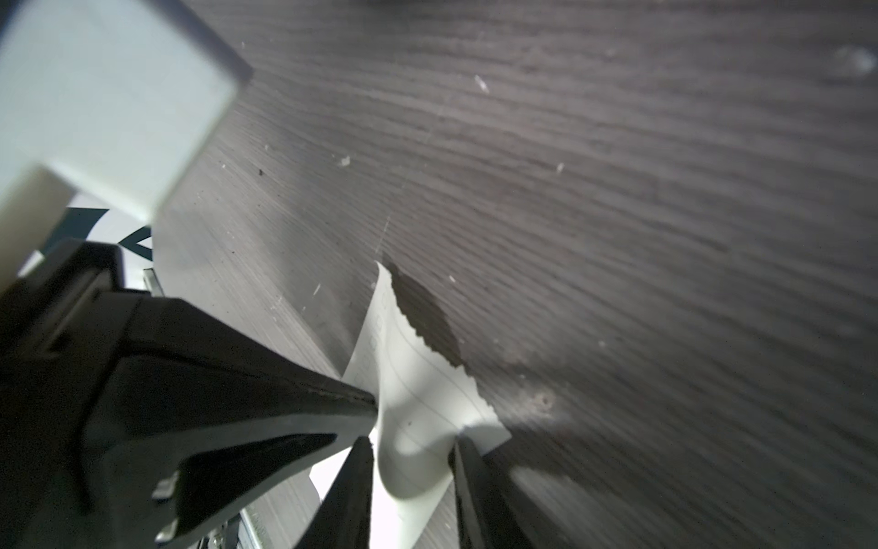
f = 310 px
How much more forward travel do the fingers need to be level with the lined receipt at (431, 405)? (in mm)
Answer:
approximately 11 mm
